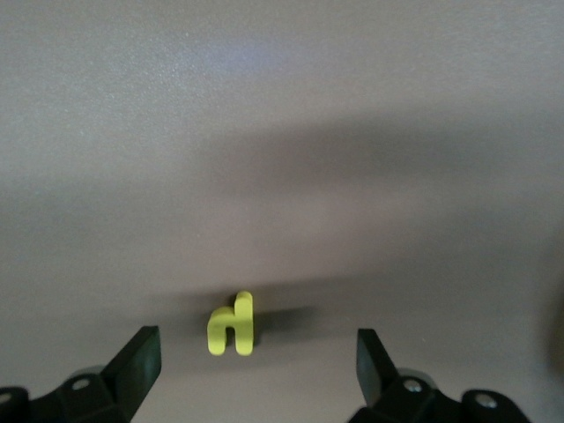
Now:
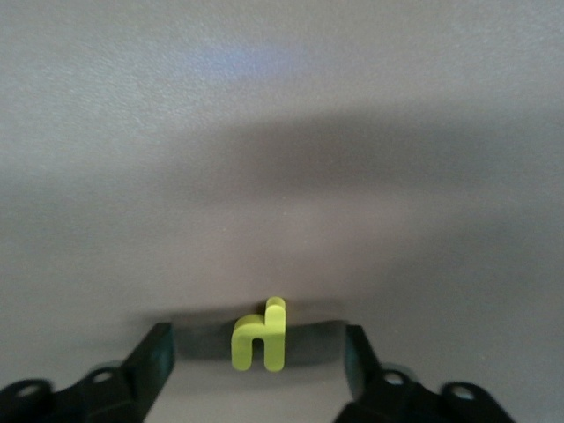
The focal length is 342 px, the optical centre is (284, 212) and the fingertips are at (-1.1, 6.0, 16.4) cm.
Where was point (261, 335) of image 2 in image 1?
[232, 324]
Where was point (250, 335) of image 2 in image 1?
[223, 324]
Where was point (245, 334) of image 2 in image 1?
[218, 323]
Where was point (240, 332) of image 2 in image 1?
[214, 322]
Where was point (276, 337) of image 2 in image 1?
[245, 326]
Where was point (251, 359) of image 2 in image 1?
[225, 344]
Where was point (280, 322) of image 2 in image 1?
[248, 313]
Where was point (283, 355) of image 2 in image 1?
[252, 341]
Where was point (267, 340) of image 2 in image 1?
[237, 329]
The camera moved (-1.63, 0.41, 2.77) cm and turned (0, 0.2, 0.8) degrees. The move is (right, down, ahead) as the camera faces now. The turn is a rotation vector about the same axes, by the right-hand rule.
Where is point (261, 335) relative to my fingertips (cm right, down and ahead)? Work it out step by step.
Same point in image 1: (232, 324)
Lens distortion: small
With the camera's turn undone = (232, 324) rotated by (0, -0.2, -0.8) degrees = (232, 325)
Parallax in x = 232 - 261 = -29 px
Pixels from centre = 232 - 284 = -52 px
Depth = (focal length * move right - pixels from centre * move ahead) / parallax = (342 * (-1.63) - (-52) * 2.77) / (-29) = (-557.46 - (-144.04)) / (-29) = -413.42 / (-29) = 14.3 cm
Right of the camera = (x - centre x) * depth / focal length = (261 - 284) * 14.3 / 342 = -1.0 cm
Down from the camera = (y - centre y) * depth / focal length = (335 - 212) * 14.3 / 342 = 5.1 cm
From the fingertips = (right, down, depth) - fingertips = (-1.0, 5.1, 14.3) - (-1.1, 6.0, 16.4) = (0.1, -0.9, -2.1) cm
Between the fingers? maybe
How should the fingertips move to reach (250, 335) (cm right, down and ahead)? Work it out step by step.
Same point in image 1: (223, 324)
Lens distortion: small
With the camera's turn undone = (223, 324) rotated by (0, -0.2, -0.8) degrees = (223, 325)
Parallax in x = 223 - 250 = -27 px
Pixels from centre = 223 - 284 = -61 px
Depth = (focal length * move right - pixels from centre * move ahead) / parallax = (342 * (-1.63) - (-61) * 2.77) / (-27) = (-557.46 - (-168.97)) / (-27) = -388.49 / (-27) = 14.4 cm
Right of the camera = (x - centre x) * depth / focal length = (250 - 284) * 14.4 / 342 = -1.4 cm
Down from the camera = (y - centre y) * depth / focal length = (335 - 212) * 14.4 / 342 = 5.2 cm
From the fingertips = (right, down, depth) - fingertips = (-1.4, 5.2, 14.4) - (-1.1, 6.0, 16.4) = (-0.3, -0.8, -2.0) cm
Between the fingers? maybe
